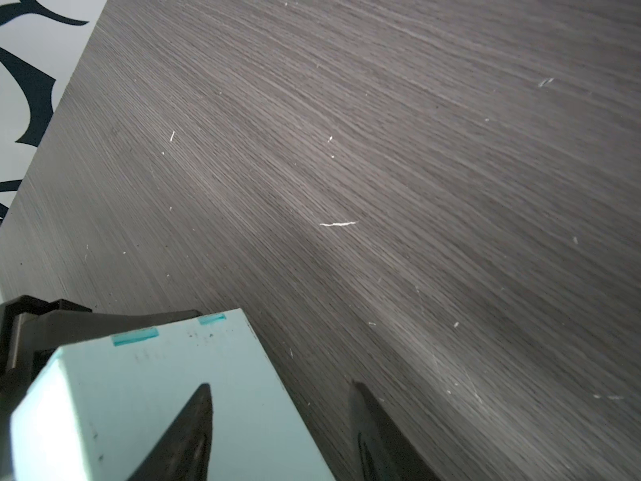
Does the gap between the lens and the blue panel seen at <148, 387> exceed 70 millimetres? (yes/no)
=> yes
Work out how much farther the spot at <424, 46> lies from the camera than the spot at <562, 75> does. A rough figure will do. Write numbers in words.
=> twenty-four millimetres
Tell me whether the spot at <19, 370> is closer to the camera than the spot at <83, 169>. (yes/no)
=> yes
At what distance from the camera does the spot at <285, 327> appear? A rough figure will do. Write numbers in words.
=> one hundred eighty-two millimetres
